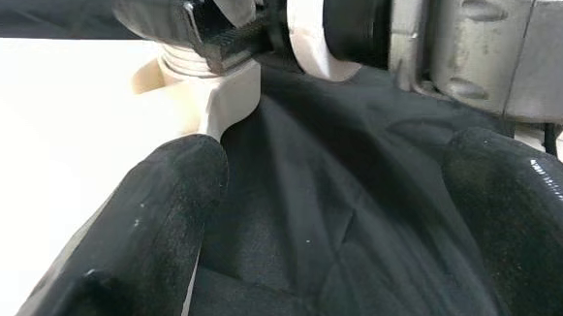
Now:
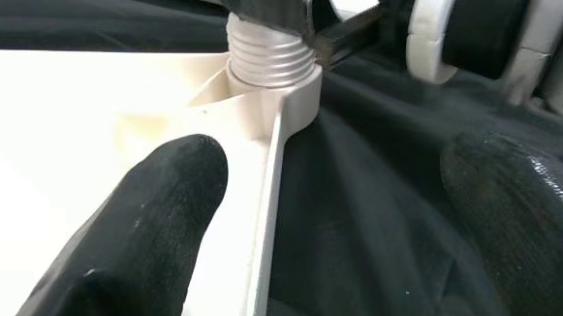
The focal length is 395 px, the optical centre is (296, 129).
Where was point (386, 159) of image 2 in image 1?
[318, 138]
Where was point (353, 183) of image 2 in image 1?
[284, 164]
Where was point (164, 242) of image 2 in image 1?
on the gripper
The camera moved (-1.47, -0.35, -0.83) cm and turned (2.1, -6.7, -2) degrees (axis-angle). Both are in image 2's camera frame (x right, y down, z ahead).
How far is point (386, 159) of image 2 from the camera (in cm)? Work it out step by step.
Same point in image 1: (318, 138)
Lens distortion: small
With the camera's turn undone = (318, 138) rotated by (-2.1, 6.7, 2) degrees = (364, 154)
Shift in x = 364 − 386 = -22 px
Pixels from centre = 364 − 296 = 68 px
Depth = (focal length × move right − pixels from centre × move ahead) ÷ shift = (395 × (-1.47) − 68 × (-0.83)) ÷ (-22) = (-580.65 − (-56.44)) ÷ (-22) = -524.21 ÷ (-22) = 23.8 cm
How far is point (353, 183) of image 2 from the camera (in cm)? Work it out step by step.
Same point in image 1: (284, 164)
Lens distortion: small
With the camera's turn undone = (284, 164) rotated by (-2.1, 6.7, 2) degrees = (329, 179)
Shift in x = 329 − 353 = -24 px
Pixels from centre = 329 − 296 = 33 px
Depth = (focal length × move right − pixels from centre × move ahead) ÷ shift = (395 × (-1.47) − 33 × (-0.83)) ÷ (-24) = (-580.65 − (-27.39)) ÷ (-24) = -553.26 ÷ (-24) = 23.1 cm
